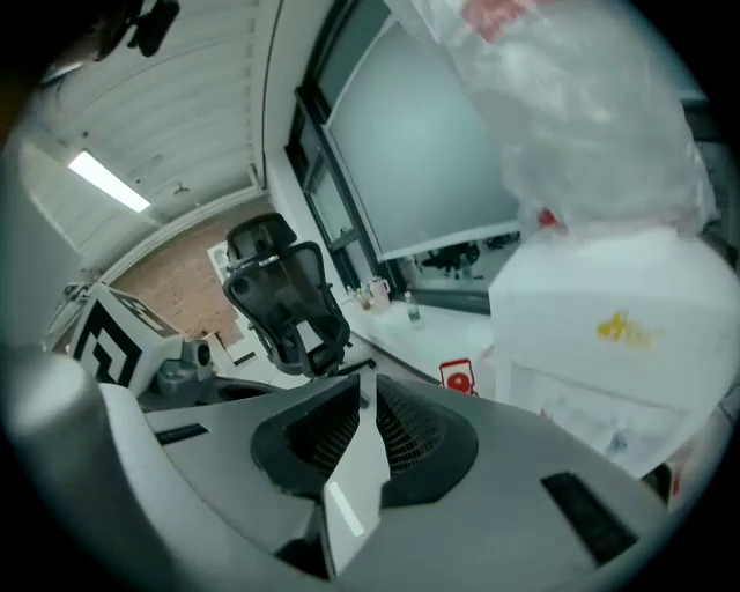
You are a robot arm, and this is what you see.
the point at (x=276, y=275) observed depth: 0.770 m
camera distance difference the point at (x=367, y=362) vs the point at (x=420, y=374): 0.285 m
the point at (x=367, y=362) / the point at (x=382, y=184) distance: 1.332 m
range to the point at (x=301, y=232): 2.030 m
